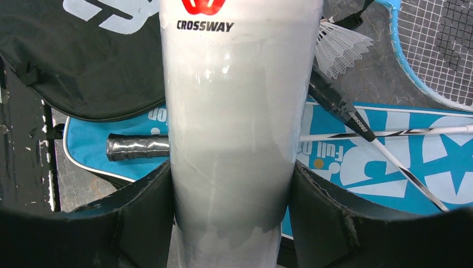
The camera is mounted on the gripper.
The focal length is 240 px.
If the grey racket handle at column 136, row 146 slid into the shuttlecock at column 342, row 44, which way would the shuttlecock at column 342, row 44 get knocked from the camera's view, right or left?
Right.
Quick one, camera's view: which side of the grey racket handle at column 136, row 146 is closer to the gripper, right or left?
Right.
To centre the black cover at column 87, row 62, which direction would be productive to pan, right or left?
Left.
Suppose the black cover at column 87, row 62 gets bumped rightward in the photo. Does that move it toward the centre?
Yes.
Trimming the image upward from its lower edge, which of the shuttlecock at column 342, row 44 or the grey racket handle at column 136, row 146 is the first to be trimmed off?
The grey racket handle.
